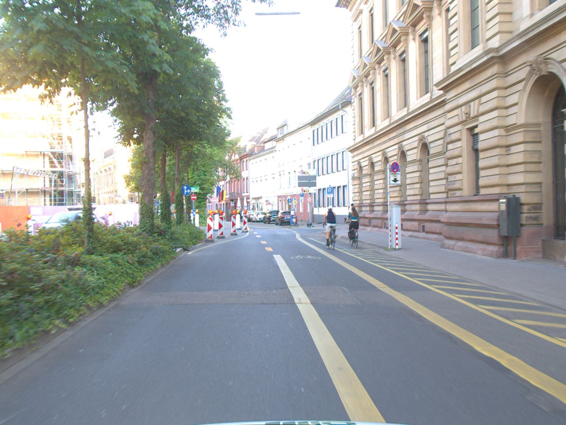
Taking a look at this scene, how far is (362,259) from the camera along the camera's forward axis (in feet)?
58.6

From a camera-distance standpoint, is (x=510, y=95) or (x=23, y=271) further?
(x=510, y=95)

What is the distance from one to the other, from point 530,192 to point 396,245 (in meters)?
6.76

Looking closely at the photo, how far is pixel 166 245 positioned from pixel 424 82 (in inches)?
611

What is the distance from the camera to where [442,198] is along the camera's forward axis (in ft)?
78.6

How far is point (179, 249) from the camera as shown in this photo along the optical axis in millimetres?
20011

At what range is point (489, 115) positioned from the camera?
1735 centimetres

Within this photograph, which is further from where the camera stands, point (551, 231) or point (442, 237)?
point (442, 237)

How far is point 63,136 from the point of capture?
220 feet

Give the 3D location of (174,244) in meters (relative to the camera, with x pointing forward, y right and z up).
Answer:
(20.97, -3.98, -1.11)

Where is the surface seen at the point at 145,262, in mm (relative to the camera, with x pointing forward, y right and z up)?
(13524, -3248, -1128)

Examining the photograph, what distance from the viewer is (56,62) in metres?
10.9

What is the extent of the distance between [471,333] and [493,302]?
9.36 feet

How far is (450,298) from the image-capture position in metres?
9.95

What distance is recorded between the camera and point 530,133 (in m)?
15.7

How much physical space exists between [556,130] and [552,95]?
0.91m

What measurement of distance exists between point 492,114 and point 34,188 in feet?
187

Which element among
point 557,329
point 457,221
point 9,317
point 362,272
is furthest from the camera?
point 457,221

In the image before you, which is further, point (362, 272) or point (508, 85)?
point (508, 85)

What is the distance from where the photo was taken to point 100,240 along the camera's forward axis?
12.7 metres

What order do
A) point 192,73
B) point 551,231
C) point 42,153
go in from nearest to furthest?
1. point 551,231
2. point 192,73
3. point 42,153

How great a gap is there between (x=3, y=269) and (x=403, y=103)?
2642 centimetres

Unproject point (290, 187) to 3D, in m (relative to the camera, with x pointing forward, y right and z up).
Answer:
(78.17, 1.10, 3.31)
